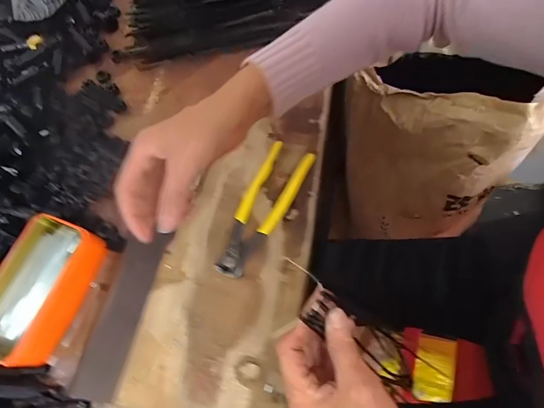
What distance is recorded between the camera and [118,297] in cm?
40.2

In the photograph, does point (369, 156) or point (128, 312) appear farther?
point (369, 156)

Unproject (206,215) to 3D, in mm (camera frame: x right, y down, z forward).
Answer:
(-75, 14, 421)

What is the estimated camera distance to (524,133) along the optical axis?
0.55 metres

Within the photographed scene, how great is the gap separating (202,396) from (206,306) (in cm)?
8.3

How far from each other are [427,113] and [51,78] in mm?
598

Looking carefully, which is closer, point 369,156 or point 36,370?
point 36,370

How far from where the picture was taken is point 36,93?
20.22 inches

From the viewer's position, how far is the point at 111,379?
369mm

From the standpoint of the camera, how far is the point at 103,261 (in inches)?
16.30

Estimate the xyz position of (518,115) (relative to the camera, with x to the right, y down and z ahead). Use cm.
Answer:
(35.8, -12.9, 53.3)

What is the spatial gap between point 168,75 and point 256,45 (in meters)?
0.13

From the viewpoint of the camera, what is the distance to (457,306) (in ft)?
1.54

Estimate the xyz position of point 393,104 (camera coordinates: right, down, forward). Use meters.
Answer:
(0.223, -0.182, 0.673)

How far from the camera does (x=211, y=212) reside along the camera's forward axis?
422 mm

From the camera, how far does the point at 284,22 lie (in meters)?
0.51

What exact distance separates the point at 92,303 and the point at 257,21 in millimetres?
421

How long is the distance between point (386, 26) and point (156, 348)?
37.8cm

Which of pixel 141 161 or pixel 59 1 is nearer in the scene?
pixel 141 161

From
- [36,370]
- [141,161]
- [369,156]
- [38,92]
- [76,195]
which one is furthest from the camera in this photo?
[369,156]

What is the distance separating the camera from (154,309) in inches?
15.41

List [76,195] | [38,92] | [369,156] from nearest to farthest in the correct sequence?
[76,195] < [38,92] < [369,156]

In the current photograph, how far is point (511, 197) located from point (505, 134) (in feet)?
2.18
